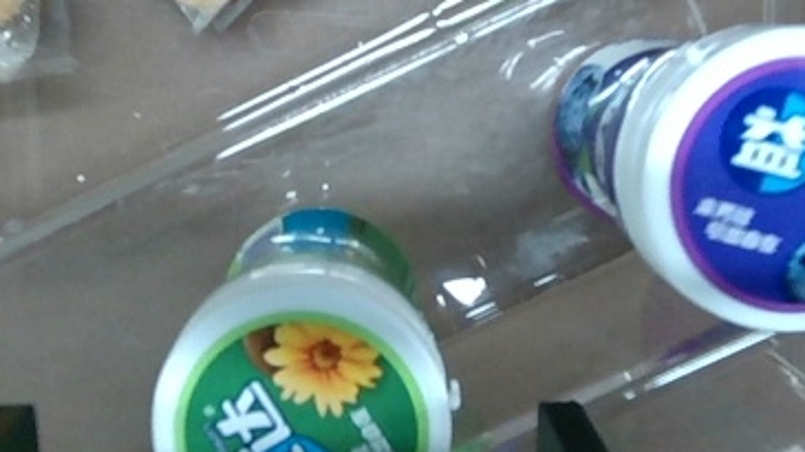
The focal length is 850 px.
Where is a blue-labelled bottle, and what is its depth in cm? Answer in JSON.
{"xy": [781, 175], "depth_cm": 14.6}
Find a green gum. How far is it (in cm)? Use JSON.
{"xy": [303, 417], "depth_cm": 15.0}
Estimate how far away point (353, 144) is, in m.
0.31
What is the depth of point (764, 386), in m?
0.32
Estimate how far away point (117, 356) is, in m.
0.32
